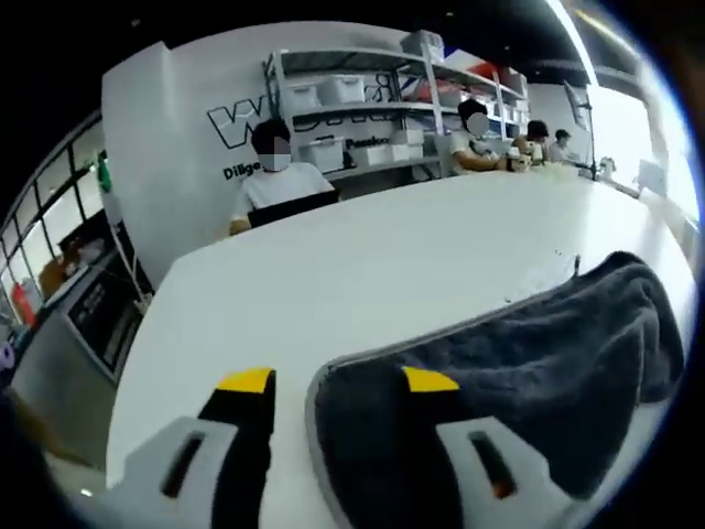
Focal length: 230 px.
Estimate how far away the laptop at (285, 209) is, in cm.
79.4
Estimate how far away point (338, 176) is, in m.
1.744
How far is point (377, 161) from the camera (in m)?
1.836
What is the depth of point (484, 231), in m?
0.392
